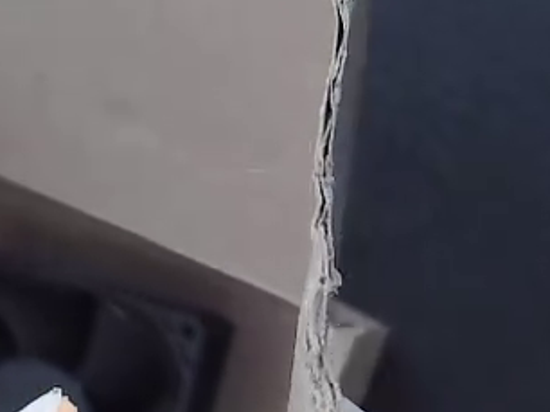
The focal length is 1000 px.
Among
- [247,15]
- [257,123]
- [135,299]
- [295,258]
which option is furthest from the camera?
[135,299]

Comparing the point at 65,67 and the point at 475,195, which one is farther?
the point at 475,195

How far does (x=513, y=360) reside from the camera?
286 mm

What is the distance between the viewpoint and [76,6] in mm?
178

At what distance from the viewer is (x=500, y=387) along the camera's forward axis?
0.286 meters

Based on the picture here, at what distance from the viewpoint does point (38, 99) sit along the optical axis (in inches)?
8.16

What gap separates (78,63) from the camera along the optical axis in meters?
0.192

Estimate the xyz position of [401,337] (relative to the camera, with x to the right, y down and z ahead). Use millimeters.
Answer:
(38, 39, 295)

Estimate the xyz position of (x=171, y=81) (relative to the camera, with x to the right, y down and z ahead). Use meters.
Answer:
(-0.019, -0.023, 0.184)

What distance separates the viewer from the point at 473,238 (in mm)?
295

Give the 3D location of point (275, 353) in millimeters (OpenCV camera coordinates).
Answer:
(0, 45, 299)

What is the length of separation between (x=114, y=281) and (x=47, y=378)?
4.3 cm

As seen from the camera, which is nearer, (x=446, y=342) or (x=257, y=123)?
(x=257, y=123)

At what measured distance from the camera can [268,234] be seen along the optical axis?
0.689ft

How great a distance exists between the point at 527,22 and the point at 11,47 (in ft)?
0.570

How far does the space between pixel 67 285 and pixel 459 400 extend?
0.123 metres

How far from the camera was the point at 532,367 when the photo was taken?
0.935 ft

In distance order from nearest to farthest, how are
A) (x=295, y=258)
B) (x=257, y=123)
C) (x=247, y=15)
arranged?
(x=247, y=15) → (x=257, y=123) → (x=295, y=258)

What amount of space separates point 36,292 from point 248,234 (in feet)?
0.348

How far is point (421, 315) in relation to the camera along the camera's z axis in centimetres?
29.5

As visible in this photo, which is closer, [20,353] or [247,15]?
[247,15]

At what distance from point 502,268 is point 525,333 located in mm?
21

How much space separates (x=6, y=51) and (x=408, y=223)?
0.145m
